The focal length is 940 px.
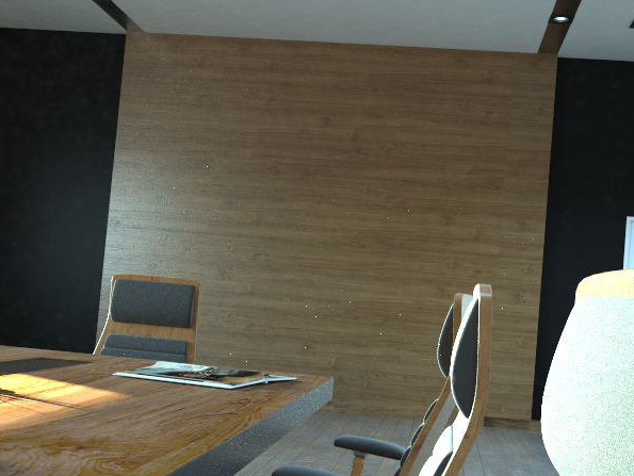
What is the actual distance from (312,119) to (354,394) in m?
2.80

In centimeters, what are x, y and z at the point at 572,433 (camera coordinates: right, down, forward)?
(23, 17, 83)

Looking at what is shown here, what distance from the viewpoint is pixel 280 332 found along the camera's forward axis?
9468mm

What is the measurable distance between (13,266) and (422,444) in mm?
8519

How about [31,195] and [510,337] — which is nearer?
[510,337]

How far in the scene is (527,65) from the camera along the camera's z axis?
935cm

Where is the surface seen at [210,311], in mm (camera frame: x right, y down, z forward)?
(-1079, 746, 9583)

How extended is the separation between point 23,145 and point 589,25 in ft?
19.2

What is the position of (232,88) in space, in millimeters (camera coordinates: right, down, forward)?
(-863, -1530, 9734)

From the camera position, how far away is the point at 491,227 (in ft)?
30.4

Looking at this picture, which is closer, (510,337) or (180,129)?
(510,337)

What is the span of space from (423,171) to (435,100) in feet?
2.39

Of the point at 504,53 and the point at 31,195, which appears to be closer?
the point at 504,53

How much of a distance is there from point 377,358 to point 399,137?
7.26ft

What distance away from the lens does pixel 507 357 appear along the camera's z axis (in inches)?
360

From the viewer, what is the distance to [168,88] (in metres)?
9.82

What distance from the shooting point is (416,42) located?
934 cm

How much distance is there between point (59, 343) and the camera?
32.4 ft

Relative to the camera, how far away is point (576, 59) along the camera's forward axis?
9392mm

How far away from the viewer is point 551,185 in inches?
367

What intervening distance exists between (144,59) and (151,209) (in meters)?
1.57
